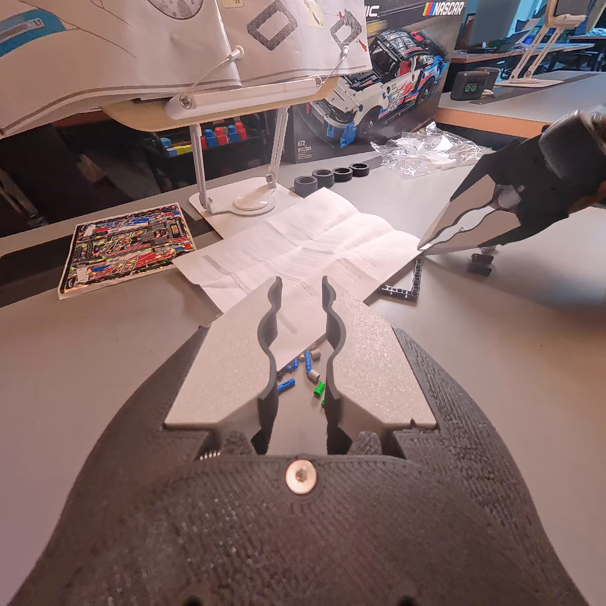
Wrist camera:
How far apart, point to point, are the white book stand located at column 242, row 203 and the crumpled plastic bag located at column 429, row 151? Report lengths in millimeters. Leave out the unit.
435
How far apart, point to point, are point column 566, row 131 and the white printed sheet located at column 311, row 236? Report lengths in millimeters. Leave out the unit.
264
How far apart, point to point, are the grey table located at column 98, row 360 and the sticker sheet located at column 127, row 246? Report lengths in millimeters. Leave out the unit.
203
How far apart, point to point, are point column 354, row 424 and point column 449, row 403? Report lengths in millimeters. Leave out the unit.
26
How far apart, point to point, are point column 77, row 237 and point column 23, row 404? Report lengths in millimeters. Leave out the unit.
283
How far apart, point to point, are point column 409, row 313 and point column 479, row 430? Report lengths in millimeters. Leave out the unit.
216
